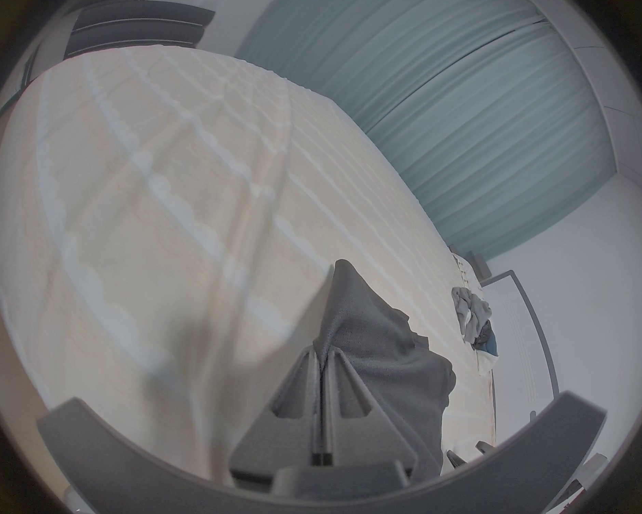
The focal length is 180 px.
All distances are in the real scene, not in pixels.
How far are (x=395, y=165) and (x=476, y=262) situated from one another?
1.24m

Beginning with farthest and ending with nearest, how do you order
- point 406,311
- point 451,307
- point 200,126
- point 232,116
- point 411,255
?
point 451,307, point 411,255, point 406,311, point 232,116, point 200,126

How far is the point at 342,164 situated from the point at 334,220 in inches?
7.55

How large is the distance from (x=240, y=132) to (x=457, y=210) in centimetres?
172.8

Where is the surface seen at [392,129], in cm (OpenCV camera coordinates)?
(54.6, -98.4, 112.8)

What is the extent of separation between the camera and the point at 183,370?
0.07m

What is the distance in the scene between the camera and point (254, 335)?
102 millimetres

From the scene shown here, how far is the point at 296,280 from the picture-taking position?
14.4 cm

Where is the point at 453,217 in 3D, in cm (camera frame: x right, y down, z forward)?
(118.8, -35.9, 133.7)

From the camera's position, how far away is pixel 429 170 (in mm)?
1202

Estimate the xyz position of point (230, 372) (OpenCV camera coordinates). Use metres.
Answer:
(-0.051, 0.065, 0.082)

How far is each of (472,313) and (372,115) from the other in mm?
1443

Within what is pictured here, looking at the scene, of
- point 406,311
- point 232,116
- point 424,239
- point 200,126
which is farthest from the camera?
point 424,239

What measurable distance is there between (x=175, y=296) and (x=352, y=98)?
163.7cm

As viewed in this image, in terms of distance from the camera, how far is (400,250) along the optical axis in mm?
348

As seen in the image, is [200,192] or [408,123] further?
[408,123]

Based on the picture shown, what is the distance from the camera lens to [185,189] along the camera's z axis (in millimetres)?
106

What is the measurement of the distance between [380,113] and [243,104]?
1.36 metres

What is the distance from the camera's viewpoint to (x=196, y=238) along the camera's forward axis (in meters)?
0.10

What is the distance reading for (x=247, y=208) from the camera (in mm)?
139

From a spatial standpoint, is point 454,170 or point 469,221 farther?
point 469,221

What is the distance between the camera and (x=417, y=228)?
58.8cm

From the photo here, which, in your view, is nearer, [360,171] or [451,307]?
[360,171]
